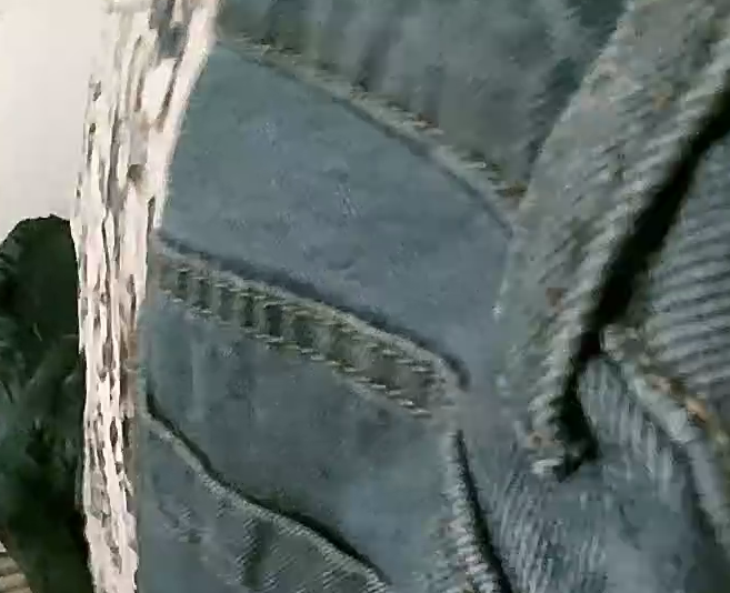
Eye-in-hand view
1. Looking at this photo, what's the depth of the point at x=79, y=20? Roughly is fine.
~2.2m.
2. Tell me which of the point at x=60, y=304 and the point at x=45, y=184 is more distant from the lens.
The point at x=45, y=184.
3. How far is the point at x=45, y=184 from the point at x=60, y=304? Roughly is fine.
~0.6m.
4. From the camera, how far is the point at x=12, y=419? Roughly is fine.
~1.8m.
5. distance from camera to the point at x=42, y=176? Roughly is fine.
~2.4m.
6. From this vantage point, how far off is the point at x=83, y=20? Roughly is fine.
~2.2m.
